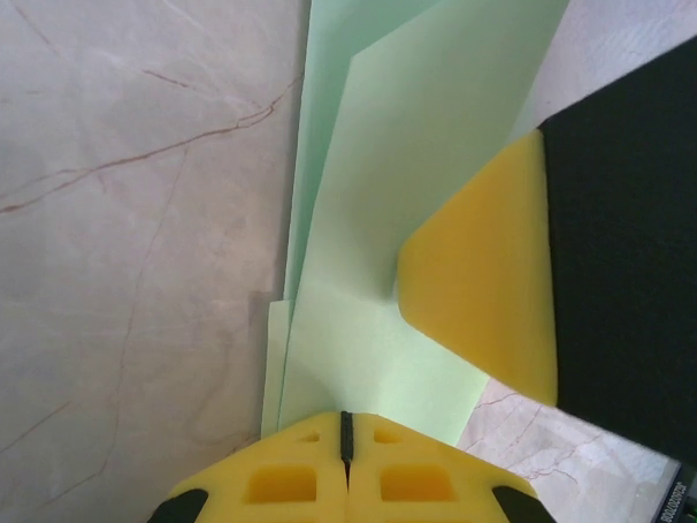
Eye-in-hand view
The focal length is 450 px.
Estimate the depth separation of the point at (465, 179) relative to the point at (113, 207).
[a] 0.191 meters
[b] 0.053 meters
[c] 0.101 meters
b
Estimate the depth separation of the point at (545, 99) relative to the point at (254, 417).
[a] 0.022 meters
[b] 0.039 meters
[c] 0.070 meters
c
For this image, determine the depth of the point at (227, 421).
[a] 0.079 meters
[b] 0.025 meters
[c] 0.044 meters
a
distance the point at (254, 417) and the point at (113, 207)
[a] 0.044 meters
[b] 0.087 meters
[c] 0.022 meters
a
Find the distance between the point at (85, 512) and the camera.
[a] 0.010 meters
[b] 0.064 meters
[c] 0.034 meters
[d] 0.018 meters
b
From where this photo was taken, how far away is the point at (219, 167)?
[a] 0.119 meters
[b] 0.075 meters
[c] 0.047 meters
b
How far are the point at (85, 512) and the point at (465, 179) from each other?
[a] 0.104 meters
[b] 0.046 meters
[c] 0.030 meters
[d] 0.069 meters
a
